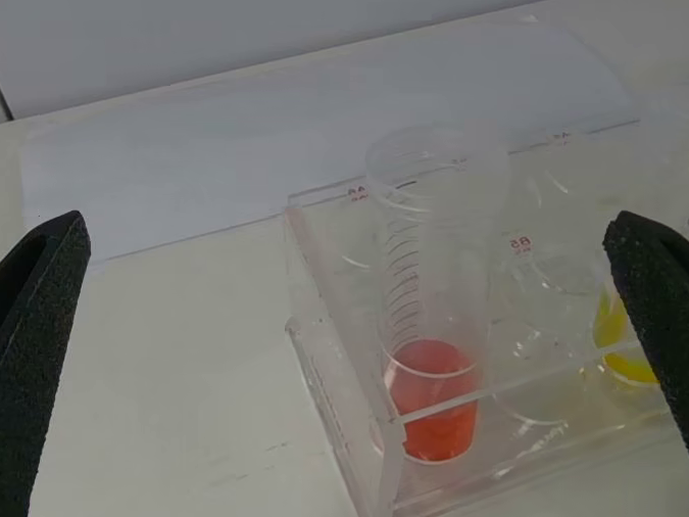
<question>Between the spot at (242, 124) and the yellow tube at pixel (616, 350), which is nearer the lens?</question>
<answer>yellow tube at pixel (616, 350)</answer>
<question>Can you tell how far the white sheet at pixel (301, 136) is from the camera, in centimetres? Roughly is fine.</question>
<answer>33</answer>
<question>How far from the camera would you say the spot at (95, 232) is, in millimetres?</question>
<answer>293</answer>
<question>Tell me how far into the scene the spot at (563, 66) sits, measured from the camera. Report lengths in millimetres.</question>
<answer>372</answer>
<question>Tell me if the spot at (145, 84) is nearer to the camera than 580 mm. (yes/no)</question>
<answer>yes</answer>
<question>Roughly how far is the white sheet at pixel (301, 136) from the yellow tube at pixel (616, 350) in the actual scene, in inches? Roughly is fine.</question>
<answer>7</answer>
